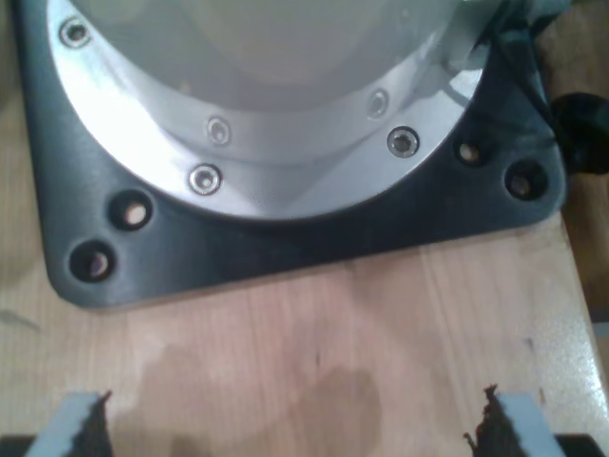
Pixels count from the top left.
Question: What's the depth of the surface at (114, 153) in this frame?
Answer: 17.0 centimeters.

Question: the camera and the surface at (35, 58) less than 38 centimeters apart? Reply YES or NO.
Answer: YES.

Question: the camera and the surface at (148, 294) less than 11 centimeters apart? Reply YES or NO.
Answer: NO.

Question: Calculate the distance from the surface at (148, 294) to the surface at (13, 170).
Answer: 5.4 centimeters.

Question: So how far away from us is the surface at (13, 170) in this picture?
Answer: 18.5 centimeters.

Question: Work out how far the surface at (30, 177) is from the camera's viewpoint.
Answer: 18.4 centimeters.

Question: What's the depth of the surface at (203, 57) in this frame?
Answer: 11.7 centimeters.

